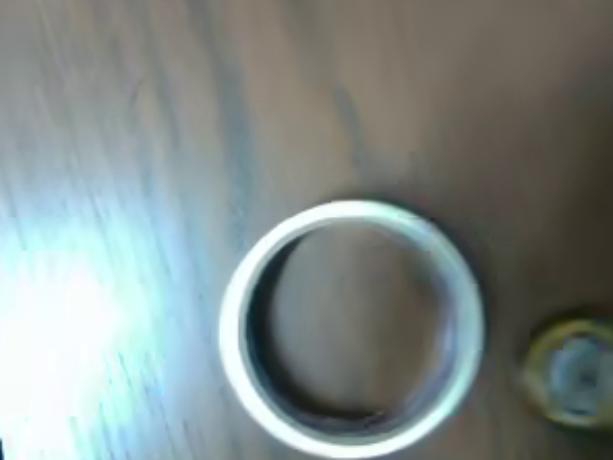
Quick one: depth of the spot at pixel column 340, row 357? 0.265 metres
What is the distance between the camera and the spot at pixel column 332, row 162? 0.264 metres
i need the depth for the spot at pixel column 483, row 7 0.264 metres
